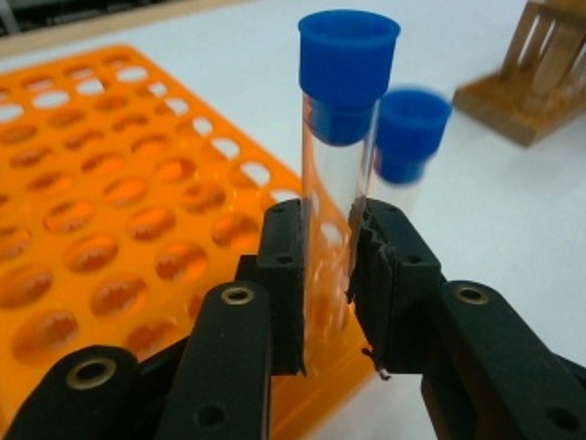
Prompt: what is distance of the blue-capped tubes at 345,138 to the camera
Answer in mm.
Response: 64

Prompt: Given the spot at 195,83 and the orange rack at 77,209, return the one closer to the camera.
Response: orange rack at 77,209

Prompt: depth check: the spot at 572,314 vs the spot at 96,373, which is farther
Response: spot at 572,314

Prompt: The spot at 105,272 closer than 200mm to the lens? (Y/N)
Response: Y.

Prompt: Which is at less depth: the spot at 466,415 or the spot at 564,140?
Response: spot at 466,415

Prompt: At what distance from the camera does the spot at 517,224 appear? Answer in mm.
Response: 224

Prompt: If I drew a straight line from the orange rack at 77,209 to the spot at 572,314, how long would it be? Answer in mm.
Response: 222

